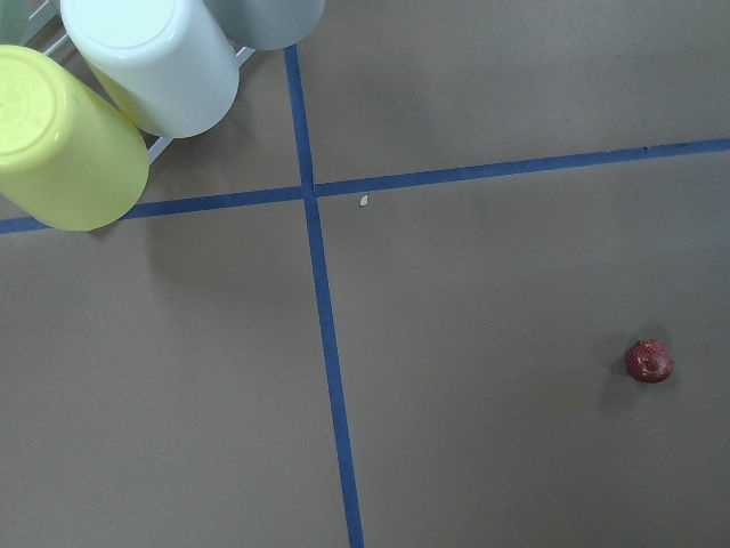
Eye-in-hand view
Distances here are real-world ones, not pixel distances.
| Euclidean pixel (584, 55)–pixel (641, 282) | 0.185 metres |
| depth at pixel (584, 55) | 0.421 metres |
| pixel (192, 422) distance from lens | 0.365 metres |
